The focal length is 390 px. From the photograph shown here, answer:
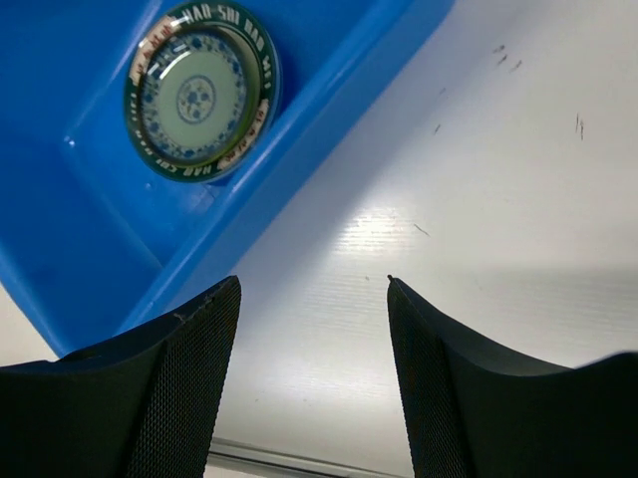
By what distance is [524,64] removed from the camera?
343mm

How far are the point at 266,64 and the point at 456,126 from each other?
0.196m

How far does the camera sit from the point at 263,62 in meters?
0.392

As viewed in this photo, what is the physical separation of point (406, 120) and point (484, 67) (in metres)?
0.083

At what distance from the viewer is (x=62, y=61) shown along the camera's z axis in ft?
1.501

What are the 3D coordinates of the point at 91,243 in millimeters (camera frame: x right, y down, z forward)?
(-272, 8, 445)

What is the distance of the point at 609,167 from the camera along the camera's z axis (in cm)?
32.1

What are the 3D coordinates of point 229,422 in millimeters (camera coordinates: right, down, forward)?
(-113, 215, 448)

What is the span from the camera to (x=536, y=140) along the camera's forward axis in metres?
0.339

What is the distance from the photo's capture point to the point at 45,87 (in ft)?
1.525

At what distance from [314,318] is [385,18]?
0.283 m

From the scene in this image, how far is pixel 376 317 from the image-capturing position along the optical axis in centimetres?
38.8

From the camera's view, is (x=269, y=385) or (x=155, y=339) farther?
(x=269, y=385)

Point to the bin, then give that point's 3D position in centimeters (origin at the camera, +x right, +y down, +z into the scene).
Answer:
(225, 225), at (-7.5, -0.8, 28.9)

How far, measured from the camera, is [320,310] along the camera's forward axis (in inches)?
16.07

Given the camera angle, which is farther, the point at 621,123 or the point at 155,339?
the point at 621,123

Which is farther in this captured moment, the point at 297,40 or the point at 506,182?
the point at 297,40

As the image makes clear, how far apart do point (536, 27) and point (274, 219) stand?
304 millimetres
